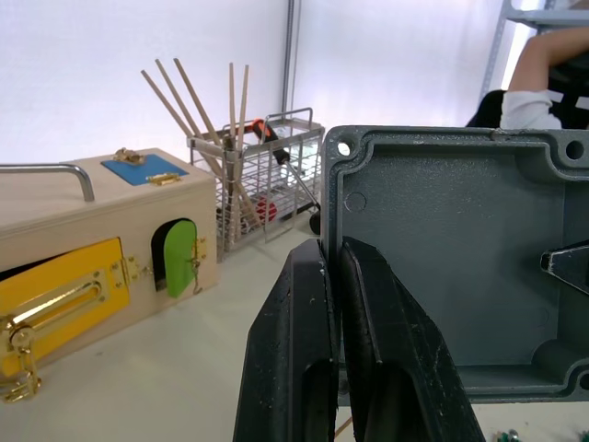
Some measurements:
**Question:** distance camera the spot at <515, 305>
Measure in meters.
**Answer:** 0.114

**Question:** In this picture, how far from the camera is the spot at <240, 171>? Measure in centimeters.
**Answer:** 44.4

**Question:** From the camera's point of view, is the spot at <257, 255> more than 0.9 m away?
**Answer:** no

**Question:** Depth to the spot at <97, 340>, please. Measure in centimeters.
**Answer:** 32.4

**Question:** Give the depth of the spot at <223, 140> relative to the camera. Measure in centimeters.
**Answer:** 47.3

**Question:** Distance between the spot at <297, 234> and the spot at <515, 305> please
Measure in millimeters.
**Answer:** 425

